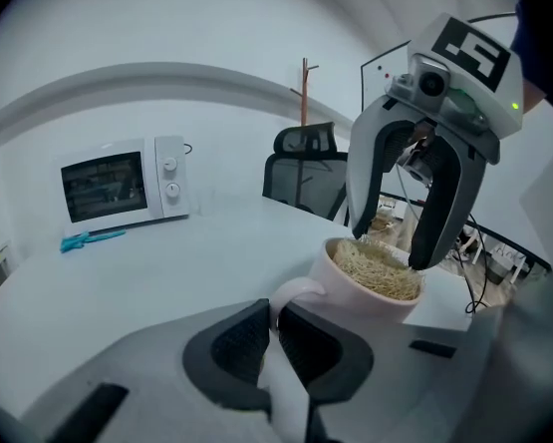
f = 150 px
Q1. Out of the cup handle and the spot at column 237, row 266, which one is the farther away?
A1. The spot at column 237, row 266

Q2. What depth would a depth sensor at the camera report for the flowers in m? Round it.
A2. I can't see the flowers here.

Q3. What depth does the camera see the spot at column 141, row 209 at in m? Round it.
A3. 0.35 m

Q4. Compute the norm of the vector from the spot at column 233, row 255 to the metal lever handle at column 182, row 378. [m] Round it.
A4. No metal lever handle in view, so I can't say.

